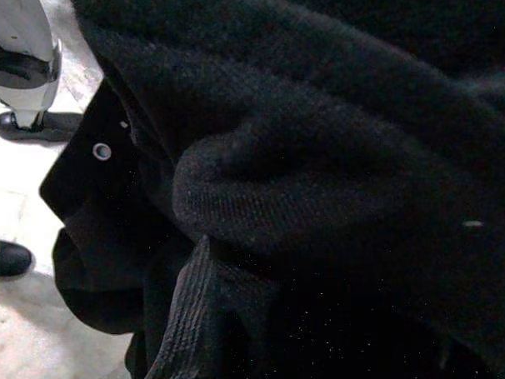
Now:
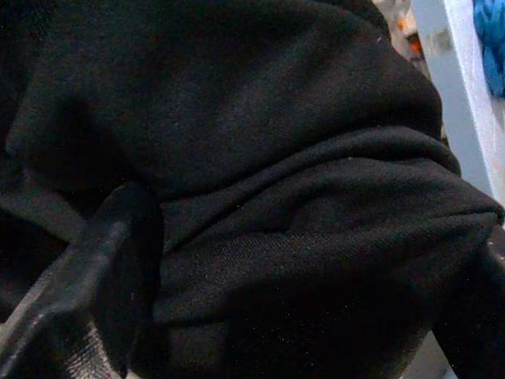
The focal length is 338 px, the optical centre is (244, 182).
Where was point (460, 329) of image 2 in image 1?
on the gripper
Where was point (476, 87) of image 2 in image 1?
out of view
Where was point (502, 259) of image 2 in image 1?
out of view
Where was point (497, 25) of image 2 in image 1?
out of view
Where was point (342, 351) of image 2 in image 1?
out of view
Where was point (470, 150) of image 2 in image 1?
out of view
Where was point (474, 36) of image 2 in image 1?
out of view
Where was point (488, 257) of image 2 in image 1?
out of view
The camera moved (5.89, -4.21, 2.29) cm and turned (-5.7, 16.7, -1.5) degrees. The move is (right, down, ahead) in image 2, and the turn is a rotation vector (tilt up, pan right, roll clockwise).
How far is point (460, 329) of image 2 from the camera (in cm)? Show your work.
Same point in image 1: it moves with the camera, so can't triangulate
Depth by eye ≈ 7.0 cm
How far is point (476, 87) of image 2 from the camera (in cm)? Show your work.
Same point in image 1: out of view, so can't triangulate
Depth by eye ≈ 53.6 cm
